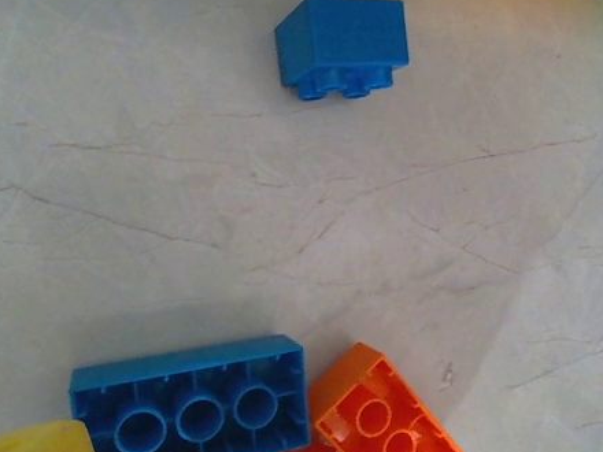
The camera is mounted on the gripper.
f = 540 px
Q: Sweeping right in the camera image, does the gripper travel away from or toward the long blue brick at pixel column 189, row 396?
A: away from
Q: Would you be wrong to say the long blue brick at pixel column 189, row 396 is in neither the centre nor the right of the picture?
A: no
